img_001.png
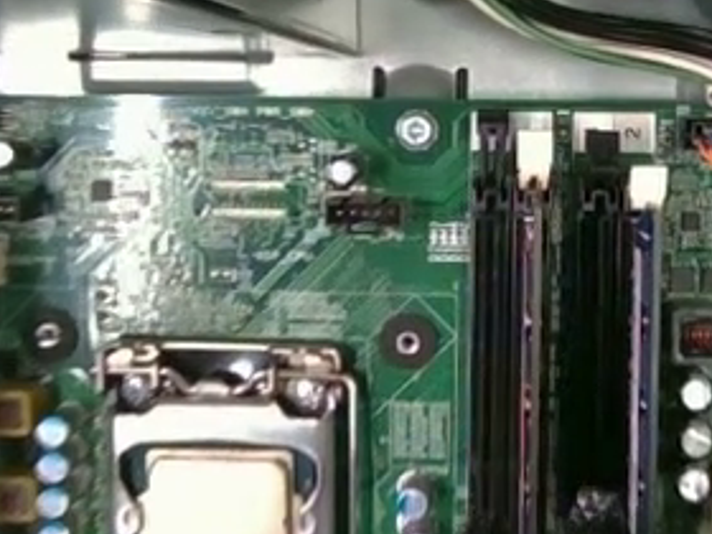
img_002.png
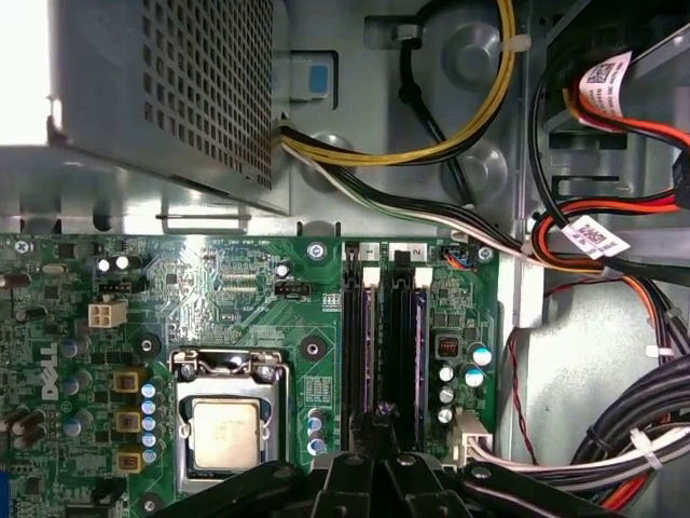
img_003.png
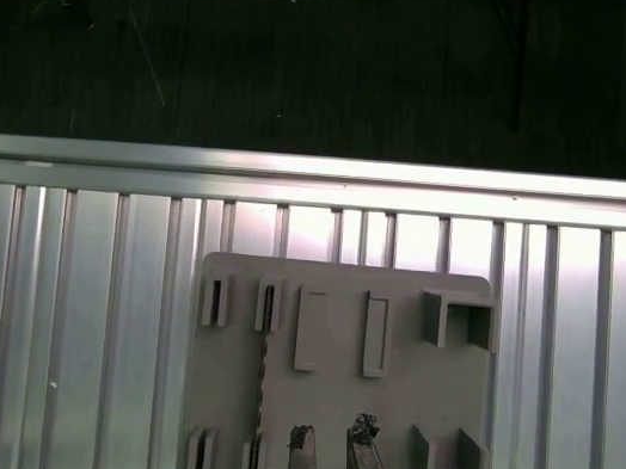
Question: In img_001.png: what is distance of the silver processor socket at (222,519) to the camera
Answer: 0.215 m

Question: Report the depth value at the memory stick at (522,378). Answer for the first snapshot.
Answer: 0.192 m

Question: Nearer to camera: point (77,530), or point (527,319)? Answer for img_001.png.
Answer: point (527,319)

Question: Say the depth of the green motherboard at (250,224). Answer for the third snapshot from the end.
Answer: 0.210 m

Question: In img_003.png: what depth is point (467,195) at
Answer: 0.354 m

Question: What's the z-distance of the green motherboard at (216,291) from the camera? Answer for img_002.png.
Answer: 0.189 m

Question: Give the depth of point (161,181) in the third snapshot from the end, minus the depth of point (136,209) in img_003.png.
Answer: -0.135 m

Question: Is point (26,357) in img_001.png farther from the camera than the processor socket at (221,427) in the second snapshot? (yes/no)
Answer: yes

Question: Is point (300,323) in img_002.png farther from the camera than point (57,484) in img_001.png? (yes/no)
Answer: no

